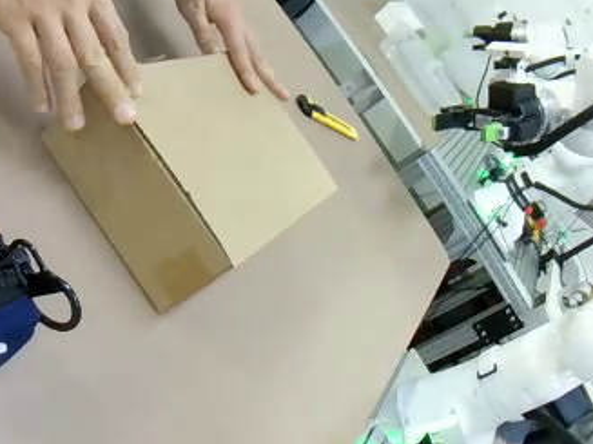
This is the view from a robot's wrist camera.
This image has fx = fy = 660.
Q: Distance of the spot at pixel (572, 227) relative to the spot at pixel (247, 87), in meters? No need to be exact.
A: 2.32 m.
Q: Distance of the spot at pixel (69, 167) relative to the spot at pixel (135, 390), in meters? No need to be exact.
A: 0.19 m.
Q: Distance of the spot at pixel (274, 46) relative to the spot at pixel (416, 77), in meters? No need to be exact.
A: 1.32 m.
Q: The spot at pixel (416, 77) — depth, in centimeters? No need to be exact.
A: 220 cm.
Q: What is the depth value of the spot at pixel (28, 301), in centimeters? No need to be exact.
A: 32 cm.
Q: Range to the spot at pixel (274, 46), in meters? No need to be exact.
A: 0.98 m.
